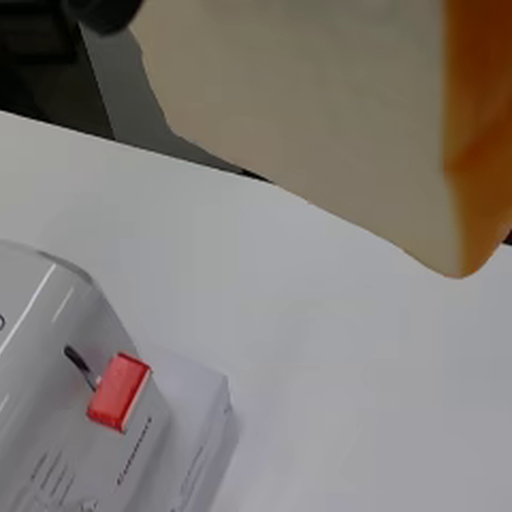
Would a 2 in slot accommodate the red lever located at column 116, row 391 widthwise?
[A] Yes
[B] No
[A] Yes
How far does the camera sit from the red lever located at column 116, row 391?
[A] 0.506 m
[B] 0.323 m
[B] 0.323 m
